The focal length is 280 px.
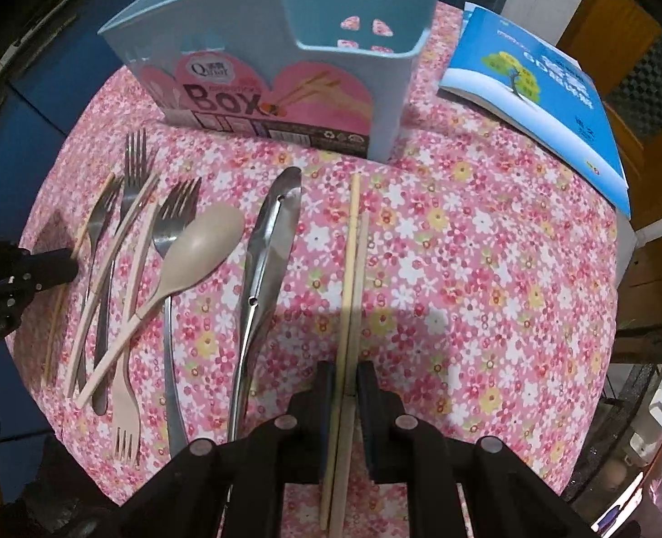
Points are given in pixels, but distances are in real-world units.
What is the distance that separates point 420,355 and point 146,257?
0.163 m

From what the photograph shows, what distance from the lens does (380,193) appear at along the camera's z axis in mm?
141

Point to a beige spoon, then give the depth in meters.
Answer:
[196, 252], 0.131 meters

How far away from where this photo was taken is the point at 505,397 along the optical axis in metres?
0.109

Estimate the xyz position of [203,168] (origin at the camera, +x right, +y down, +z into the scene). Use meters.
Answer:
(-0.080, -0.065, 0.155)

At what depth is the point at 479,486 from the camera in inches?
1.82

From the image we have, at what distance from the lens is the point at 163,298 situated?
0.130 m

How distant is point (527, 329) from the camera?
118 millimetres

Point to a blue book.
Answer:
(537, 88)

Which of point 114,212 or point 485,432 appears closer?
point 485,432

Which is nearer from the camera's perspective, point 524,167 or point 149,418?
point 149,418

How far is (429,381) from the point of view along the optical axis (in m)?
0.116

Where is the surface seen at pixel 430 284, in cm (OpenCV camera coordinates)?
(4.8, 0.7, 12.8)

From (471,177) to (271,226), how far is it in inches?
4.97

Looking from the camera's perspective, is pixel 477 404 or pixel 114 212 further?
pixel 114 212

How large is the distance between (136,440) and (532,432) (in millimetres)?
232

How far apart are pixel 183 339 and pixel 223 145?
0.393 ft

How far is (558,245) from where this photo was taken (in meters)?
0.130

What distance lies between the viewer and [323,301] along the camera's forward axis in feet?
0.424
